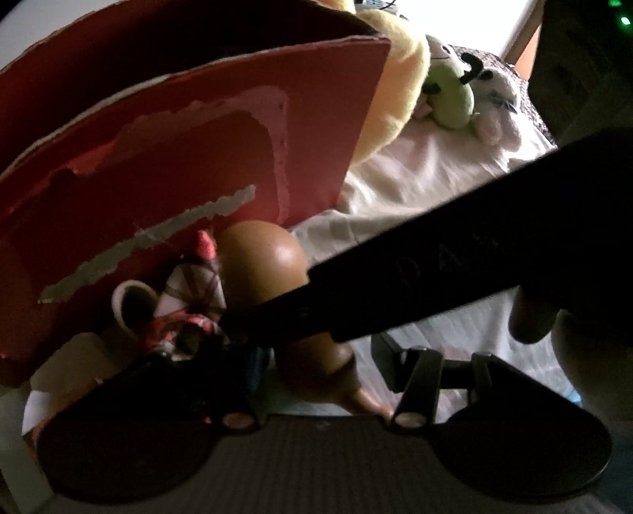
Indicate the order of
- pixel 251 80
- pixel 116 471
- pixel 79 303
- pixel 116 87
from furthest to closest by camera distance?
pixel 116 87 → pixel 79 303 → pixel 251 80 → pixel 116 471

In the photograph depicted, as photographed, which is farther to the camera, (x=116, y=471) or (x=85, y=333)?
(x=85, y=333)

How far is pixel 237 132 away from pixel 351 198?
0.123 m

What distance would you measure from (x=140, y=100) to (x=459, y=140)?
0.309 metres

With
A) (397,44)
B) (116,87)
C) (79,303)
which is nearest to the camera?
(79,303)

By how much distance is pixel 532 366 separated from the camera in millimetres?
178

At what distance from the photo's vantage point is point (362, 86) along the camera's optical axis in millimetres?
120

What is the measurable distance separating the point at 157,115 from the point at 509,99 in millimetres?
375

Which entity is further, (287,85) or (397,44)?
(397,44)

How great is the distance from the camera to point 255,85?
88mm

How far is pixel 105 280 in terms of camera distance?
0.114 m

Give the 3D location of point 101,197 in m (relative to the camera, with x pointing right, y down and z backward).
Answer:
(-0.080, -0.023, -0.080)

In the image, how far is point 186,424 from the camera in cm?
5.4

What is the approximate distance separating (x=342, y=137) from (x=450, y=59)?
0.228 m

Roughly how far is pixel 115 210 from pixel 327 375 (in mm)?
112

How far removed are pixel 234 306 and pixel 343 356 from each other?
54 millimetres

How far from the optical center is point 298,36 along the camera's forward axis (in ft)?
0.440

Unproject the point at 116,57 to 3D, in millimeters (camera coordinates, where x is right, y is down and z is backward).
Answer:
(-179, -177, -155)

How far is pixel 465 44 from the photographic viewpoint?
2.594 ft

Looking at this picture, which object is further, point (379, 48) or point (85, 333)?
point (85, 333)

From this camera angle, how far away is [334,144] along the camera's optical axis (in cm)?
14.8

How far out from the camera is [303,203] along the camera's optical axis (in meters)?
0.181

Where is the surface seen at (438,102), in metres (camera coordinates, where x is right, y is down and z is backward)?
(0.121, -0.170, -0.262)
